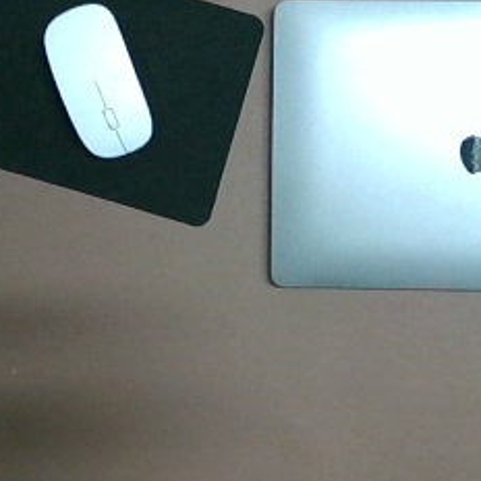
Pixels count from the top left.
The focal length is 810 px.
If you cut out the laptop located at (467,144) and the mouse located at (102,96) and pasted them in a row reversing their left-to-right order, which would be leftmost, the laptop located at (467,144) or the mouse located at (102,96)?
the laptop
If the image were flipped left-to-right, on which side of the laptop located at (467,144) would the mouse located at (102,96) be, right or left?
right
